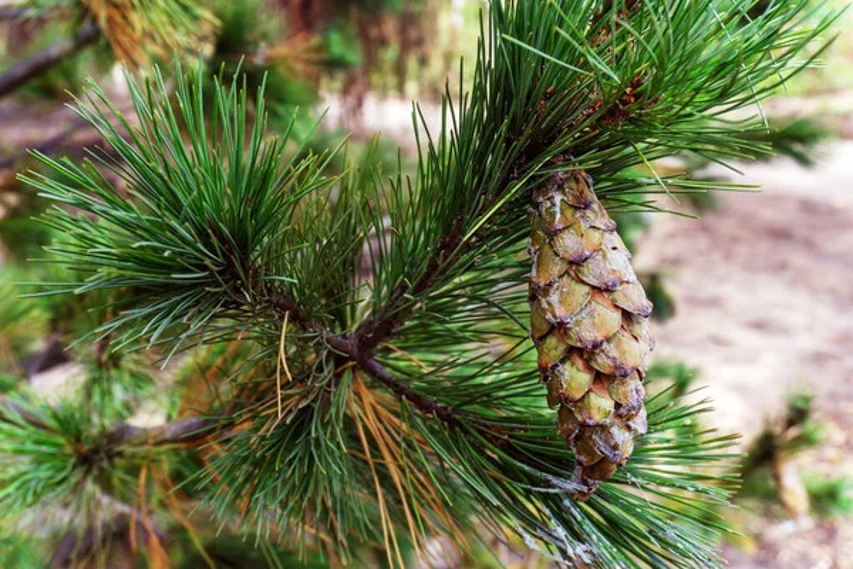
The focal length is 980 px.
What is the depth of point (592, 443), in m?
0.39
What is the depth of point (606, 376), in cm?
38.2
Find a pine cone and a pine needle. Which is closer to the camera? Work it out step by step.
Pine cone: at (589, 327), depth ≈ 37.6 cm
Pine needle: at (282, 363), depth ≈ 45.7 cm
Comparison: 37.6 < 45.7
Closer to the camera: pine cone
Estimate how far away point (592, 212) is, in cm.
38.7
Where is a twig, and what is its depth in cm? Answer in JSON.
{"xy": [165, 433], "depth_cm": 53.5}
